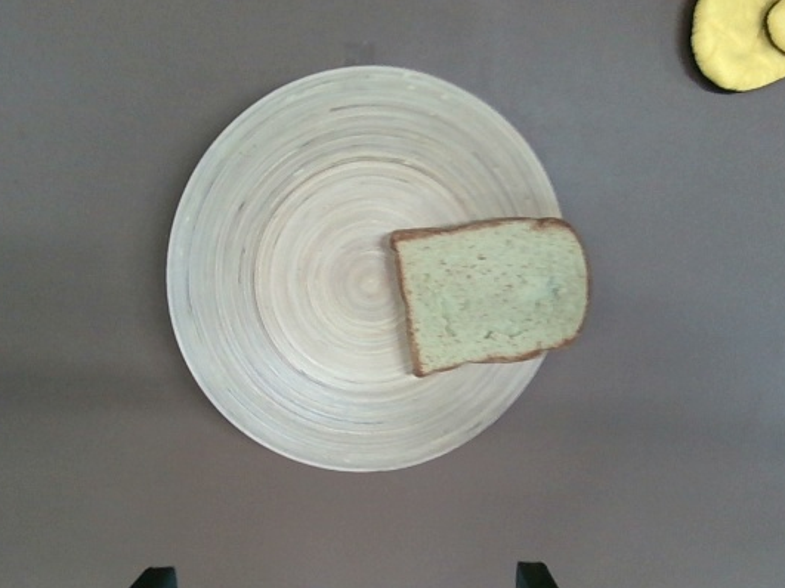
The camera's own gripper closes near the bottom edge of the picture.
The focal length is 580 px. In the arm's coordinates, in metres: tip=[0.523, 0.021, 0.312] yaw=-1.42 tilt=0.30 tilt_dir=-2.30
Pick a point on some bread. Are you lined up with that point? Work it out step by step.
Bread: at (494, 290)
Where the gripper would land: (296, 320)
Gap right in the image ~ 0.149 m
Gap up in the image ~ 0.024 m
Image right, in the arm's axes = (cos(yaw), sin(yaw)) = (cos(-1.42), sin(-1.42)) = (0.150, -0.989)
Image up, in the arm's axes = (-sin(yaw), cos(yaw)) = (0.989, 0.150)
Move = gap right * image right + gap up * image up = 0.149 * (0.150, -0.989) + 0.024 * (0.989, 0.150) = (0.046, -0.144) m
Goal = tip + move = (0.523, 0.021) + (0.046, -0.144) = (0.569, -0.123) m
Length of the move = sqrt(0.046**2 + (-0.144)**2) = 0.151 m
Lined up (within 0.02 m)? 0.151 >= 0.02, so no
